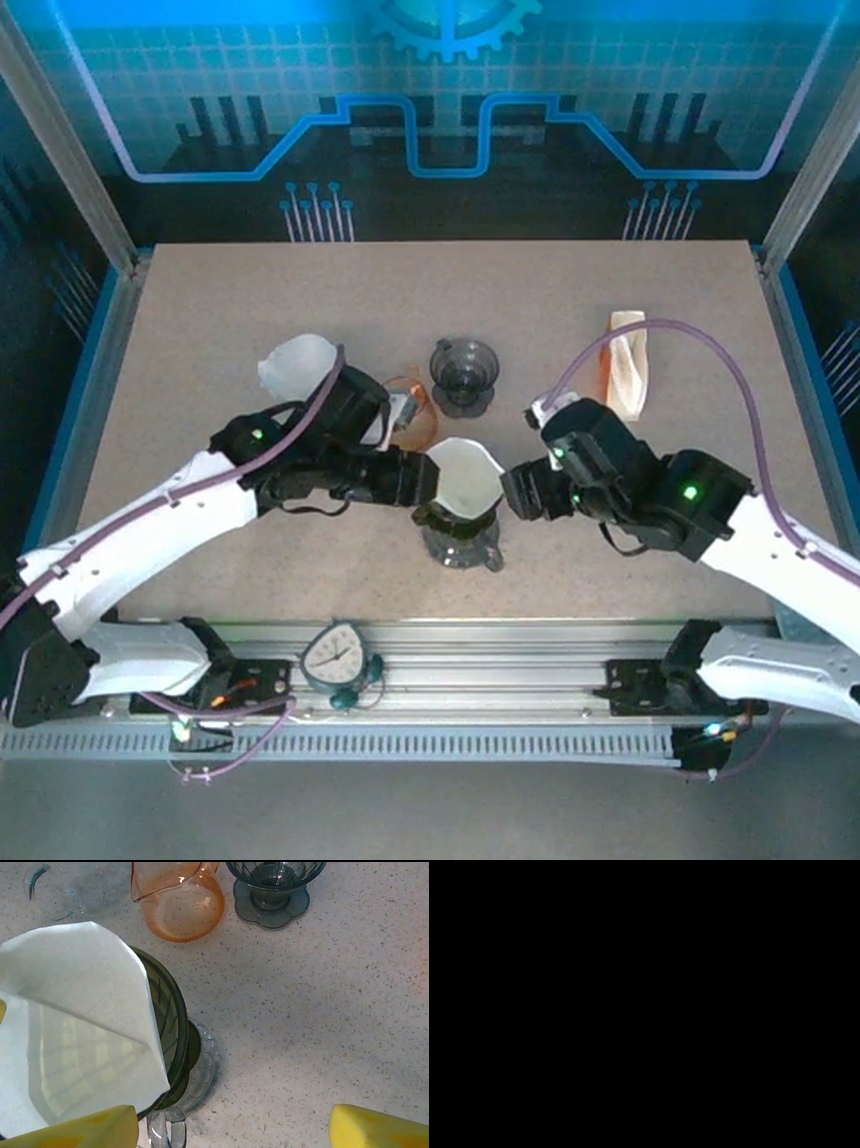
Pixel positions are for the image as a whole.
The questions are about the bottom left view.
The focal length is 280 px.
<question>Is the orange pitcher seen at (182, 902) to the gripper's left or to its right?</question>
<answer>Left</answer>
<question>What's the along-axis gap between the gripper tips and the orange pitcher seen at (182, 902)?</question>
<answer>~325 millimeters</answer>
